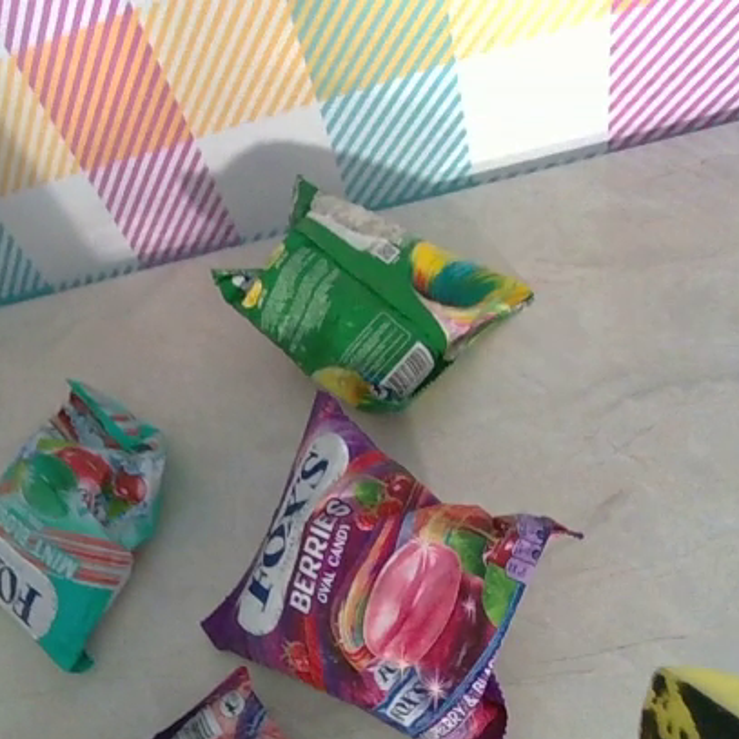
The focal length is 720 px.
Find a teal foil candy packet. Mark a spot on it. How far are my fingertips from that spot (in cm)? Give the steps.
Where the fingertips would meet: pixel (286, 707), depth ≈ 9.3 cm
Teal foil candy packet: pixel (55, 534), depth ≈ 37.6 cm
Forward = object depth − fingertip depth = 37.6 − 9.3 = 28.3 cm
Right of the fingertips ≈ -11.7 cm
Down from the fingertips ≈ 1.6 cm
Total distance = √(forward² + right² + down²) = √(28.3² + (-11.7)² + 1.6²) = 30.7 cm
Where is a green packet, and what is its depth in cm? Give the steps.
Pixel: (362, 300)
Edges: (299, 367), (417, 236)
Span in the image = √((417 − 299)² + (367 − 236)²) = 176 px
True span ≈ 9.9 cm
Distance = focal length × true span / span in the image = 720 × 9.9 / 176 = 40.5 cm
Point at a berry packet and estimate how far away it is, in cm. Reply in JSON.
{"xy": [378, 594], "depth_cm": 28.5}
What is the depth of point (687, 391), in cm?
34.9
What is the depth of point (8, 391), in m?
0.53
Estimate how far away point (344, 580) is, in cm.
29.4
